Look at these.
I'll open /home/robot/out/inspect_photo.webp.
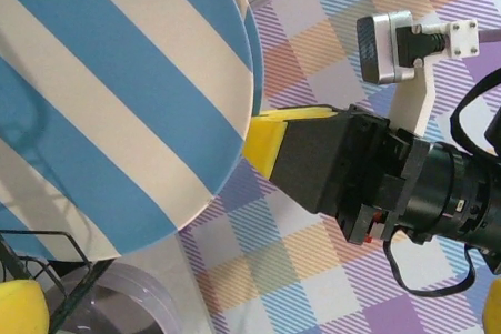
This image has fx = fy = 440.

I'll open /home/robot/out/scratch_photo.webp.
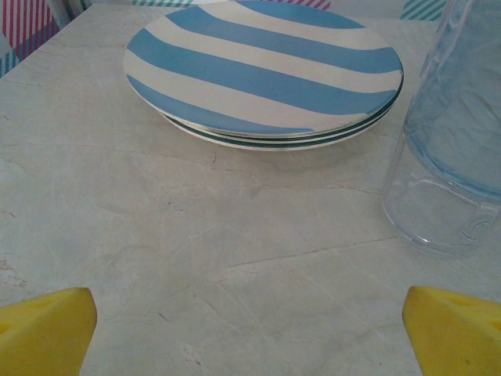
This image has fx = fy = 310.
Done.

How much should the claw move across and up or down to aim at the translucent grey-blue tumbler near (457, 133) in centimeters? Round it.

right: 8 centimeters, up: 4 centimeters

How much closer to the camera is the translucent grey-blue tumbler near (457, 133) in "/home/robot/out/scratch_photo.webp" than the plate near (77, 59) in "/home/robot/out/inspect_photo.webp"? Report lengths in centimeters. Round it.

12 centimeters

